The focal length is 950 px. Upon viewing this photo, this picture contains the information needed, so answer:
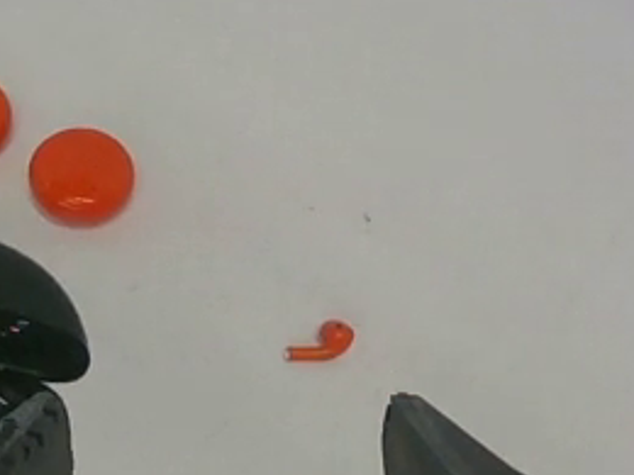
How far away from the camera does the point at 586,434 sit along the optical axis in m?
0.436

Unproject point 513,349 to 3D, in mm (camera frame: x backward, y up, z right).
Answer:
(-452, -53, 91)

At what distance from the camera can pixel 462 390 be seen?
43.6 cm

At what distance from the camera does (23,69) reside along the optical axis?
0.482 metres

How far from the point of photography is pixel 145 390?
40.6 centimetres

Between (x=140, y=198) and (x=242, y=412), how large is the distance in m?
0.118

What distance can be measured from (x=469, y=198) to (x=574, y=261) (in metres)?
0.061

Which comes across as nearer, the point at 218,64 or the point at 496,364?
the point at 496,364

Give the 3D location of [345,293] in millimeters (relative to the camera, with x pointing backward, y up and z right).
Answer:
(-450, -27, 12)

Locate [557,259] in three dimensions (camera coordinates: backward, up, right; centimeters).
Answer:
(-48.3, -1.2, 11.8)

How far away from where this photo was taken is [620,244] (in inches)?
19.53

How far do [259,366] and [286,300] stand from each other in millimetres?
37

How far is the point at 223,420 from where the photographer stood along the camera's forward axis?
0.406 meters

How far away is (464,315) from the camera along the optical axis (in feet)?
1.500

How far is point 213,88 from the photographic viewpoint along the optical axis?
499 millimetres

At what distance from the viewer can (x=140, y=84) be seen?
49.1cm

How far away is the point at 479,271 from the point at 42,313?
0.336 m

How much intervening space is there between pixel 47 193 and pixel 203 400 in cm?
11.9

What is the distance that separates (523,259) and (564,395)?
0.237 feet
